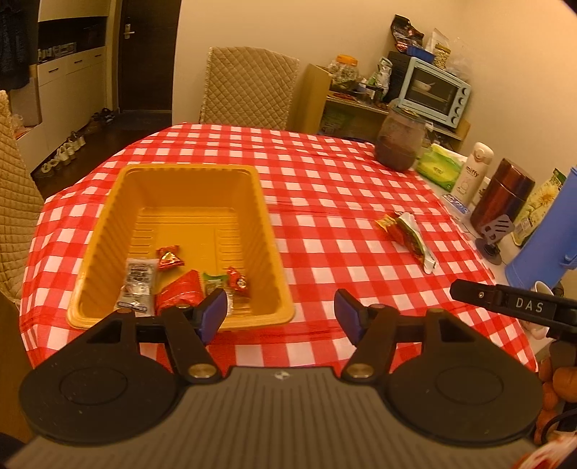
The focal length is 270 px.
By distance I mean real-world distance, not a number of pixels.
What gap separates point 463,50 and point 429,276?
1492mm

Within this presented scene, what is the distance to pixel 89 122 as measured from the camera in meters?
2.144

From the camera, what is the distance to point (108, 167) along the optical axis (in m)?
0.465

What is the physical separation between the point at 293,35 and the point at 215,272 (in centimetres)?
138.8

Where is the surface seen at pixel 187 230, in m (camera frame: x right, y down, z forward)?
(-0.137, 0.004, 0.378)

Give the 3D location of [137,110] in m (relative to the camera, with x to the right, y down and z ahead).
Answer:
(-1.766, -1.436, 2.735)

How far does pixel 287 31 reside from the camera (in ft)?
3.808

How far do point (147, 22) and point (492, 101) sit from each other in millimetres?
3254

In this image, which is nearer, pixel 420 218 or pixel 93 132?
pixel 420 218

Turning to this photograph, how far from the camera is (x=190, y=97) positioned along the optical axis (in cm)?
134.2

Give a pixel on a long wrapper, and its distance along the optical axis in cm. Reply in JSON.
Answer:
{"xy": [411, 240], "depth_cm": 42.9}

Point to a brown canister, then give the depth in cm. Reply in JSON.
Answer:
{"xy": [501, 197], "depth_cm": 48.1}

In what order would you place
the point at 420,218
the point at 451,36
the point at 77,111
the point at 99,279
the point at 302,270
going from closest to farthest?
the point at 99,279 → the point at 302,270 → the point at 420,218 → the point at 451,36 → the point at 77,111

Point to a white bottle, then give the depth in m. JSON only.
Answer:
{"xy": [473, 171], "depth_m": 0.559}

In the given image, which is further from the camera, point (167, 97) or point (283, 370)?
point (167, 97)

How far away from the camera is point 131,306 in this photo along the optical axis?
0.244m

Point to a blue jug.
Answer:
[545,231]

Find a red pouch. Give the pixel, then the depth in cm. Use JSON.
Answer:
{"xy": [180, 294], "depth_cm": 25.7}

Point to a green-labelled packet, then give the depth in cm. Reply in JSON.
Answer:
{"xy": [215, 280], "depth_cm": 29.7}

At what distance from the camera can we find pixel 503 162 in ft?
1.543

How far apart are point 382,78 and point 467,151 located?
2.109ft

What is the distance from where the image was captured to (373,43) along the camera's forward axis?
1.220m

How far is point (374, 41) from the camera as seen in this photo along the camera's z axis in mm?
1216
